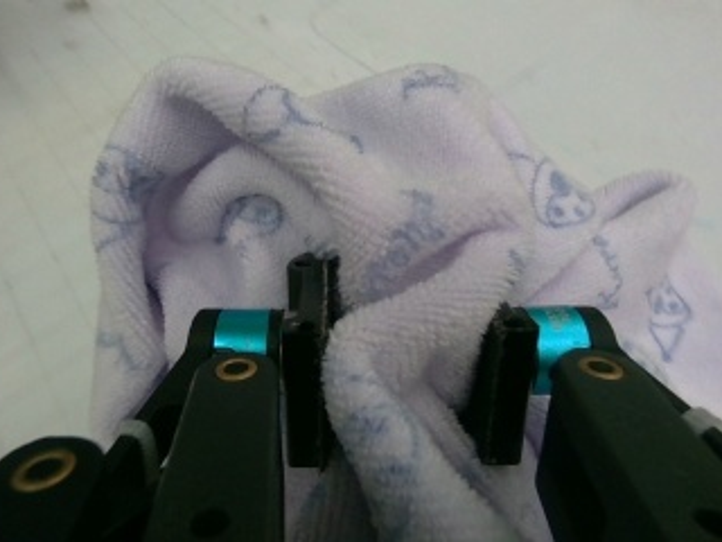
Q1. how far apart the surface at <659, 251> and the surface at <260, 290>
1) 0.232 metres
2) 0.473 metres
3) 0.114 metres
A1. 3)

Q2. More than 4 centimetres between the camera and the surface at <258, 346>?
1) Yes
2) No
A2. 1)

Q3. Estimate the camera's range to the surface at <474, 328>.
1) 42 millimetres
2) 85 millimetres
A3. 2)

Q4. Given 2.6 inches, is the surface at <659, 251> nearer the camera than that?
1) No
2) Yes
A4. 1)

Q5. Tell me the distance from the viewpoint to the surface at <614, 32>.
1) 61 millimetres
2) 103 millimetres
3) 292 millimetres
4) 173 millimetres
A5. 3)

